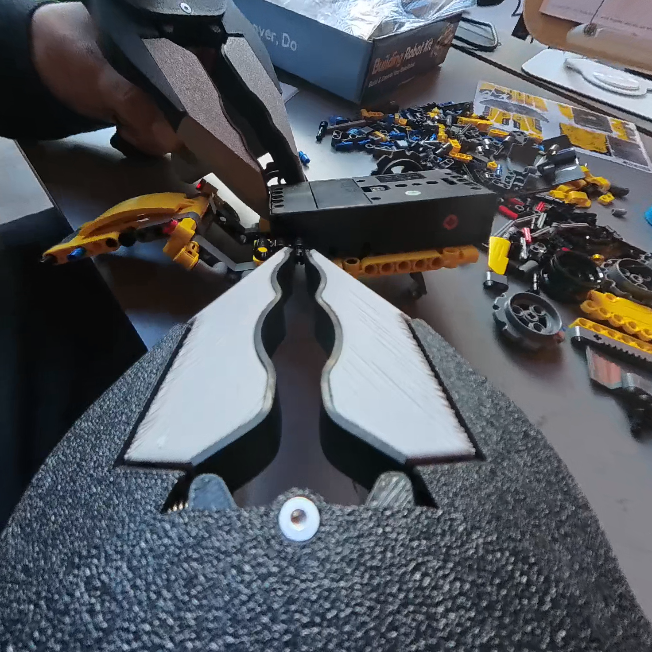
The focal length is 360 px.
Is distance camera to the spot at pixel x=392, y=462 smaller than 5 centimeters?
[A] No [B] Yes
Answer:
[A]
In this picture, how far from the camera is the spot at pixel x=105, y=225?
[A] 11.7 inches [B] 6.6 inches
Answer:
[B]
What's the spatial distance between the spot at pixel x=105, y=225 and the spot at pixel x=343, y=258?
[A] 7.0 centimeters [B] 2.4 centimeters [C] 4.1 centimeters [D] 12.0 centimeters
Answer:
[D]
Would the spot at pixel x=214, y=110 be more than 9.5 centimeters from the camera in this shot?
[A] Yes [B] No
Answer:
[A]
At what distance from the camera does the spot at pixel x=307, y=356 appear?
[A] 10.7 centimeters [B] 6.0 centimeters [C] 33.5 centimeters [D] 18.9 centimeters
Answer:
[D]
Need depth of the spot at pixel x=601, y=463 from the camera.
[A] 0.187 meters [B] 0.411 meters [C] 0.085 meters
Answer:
[A]
